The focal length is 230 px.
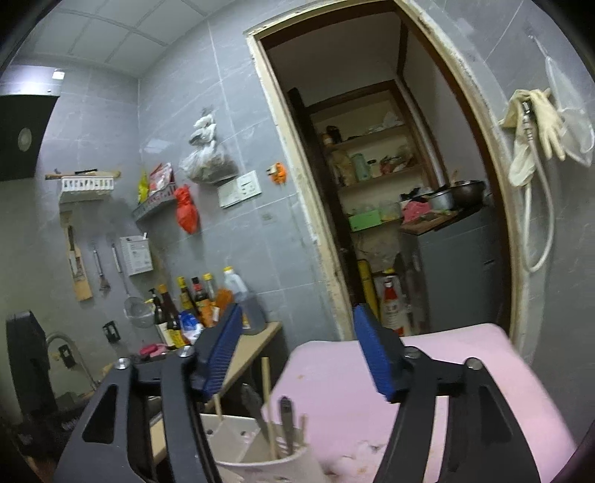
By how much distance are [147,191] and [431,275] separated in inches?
53.95

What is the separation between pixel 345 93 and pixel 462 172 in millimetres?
1215

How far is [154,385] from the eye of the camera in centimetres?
6.4

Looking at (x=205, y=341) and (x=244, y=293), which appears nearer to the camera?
(x=205, y=341)

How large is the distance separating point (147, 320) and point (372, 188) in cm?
190.4

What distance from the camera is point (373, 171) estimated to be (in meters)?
1.815

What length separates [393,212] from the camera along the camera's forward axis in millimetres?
1781

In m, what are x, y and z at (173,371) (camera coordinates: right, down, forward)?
(-0.044, 0.045, 0.066)

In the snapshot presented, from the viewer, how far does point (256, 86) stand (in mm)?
699

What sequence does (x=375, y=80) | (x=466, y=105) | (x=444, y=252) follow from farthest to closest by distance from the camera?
(x=375, y=80) → (x=444, y=252) → (x=466, y=105)

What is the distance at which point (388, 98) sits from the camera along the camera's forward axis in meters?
1.634

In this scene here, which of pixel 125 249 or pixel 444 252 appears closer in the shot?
pixel 125 249

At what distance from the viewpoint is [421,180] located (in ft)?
5.677

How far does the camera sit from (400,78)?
137.7 centimetres

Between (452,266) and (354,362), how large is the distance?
808 mm

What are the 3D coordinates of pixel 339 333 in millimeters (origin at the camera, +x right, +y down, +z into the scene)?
(157, 303, 765)

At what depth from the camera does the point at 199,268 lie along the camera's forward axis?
90.1cm
